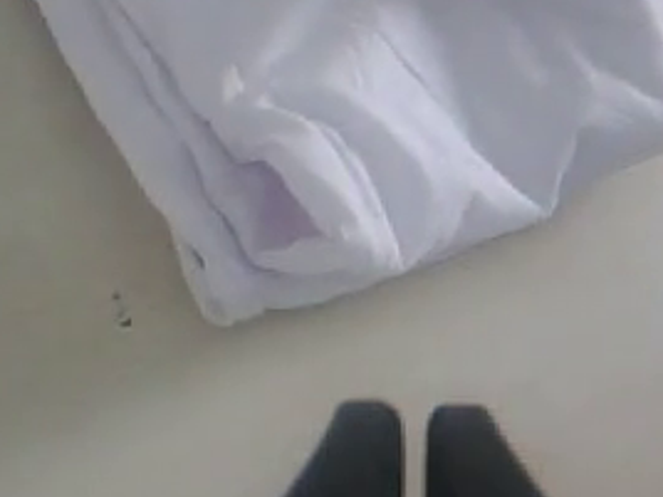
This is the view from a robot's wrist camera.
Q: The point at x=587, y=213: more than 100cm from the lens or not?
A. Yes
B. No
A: B
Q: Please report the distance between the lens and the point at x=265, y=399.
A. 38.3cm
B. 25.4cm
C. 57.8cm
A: A
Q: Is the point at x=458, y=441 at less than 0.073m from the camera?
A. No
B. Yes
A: A
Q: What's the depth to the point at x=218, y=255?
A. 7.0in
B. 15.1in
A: B
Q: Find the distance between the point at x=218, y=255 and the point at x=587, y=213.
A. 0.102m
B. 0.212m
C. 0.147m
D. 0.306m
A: C
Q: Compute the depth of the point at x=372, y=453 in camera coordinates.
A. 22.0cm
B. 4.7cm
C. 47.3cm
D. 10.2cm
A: D
